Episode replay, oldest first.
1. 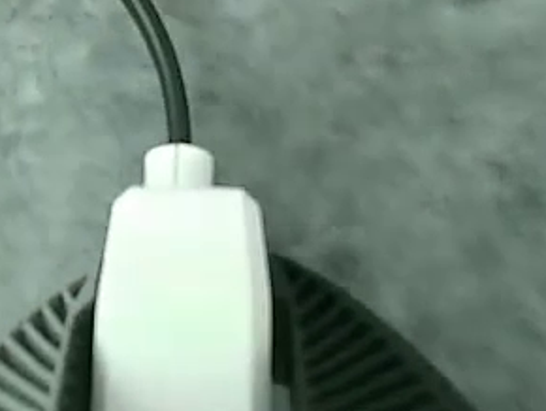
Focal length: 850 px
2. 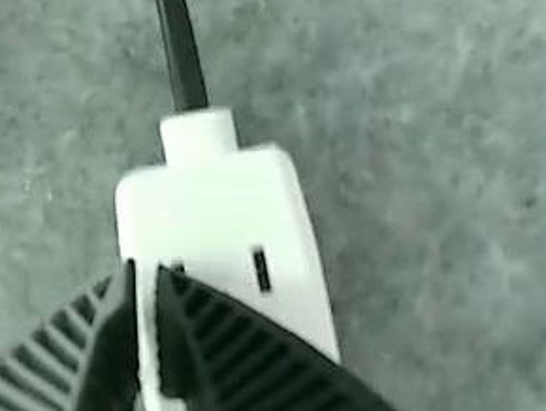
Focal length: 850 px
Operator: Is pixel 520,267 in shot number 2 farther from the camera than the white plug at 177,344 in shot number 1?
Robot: Yes.
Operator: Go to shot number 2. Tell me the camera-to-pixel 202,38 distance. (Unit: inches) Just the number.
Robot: 5.2
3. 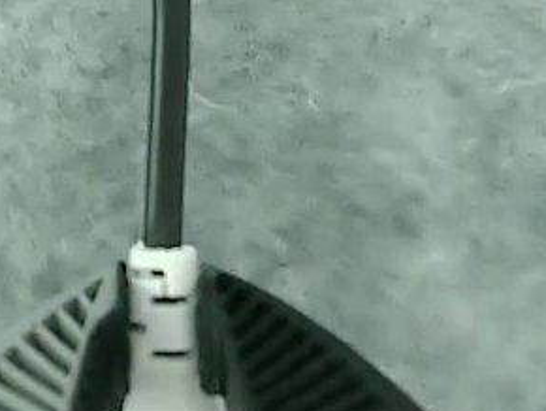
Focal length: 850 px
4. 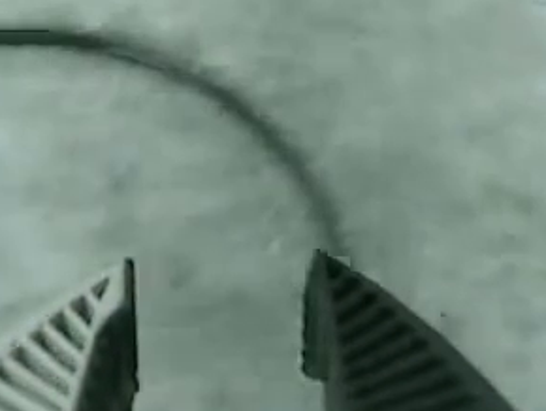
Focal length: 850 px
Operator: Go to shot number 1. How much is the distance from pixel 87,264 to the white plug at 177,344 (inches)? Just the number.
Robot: 1.5
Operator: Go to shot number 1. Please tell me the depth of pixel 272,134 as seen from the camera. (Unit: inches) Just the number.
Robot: 5.3
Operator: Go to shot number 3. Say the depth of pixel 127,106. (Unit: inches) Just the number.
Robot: 6.2
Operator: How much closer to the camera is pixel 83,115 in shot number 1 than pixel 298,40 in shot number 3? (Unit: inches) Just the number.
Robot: 1.1
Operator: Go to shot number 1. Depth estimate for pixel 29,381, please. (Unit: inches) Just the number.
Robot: 3.8
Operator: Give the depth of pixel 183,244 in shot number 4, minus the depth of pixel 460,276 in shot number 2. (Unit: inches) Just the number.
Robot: 1.1
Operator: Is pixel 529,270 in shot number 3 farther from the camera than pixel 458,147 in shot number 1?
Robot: Yes.
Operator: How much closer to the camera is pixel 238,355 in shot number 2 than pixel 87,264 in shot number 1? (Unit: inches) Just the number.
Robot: 1.2
